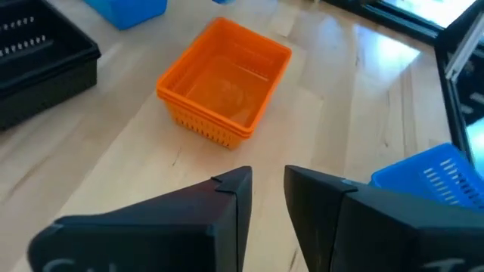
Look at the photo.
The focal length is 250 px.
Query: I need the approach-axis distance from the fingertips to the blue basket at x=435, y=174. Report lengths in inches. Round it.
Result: 8 in
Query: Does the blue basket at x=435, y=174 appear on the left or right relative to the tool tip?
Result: right
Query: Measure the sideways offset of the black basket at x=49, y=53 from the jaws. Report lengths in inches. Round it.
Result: left: 10 in
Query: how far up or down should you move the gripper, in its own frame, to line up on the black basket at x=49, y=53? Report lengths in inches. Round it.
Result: up: 2 in
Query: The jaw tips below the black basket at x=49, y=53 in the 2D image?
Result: yes
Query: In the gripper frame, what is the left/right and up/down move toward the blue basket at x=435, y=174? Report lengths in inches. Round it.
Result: right: 10 in and down: 4 in
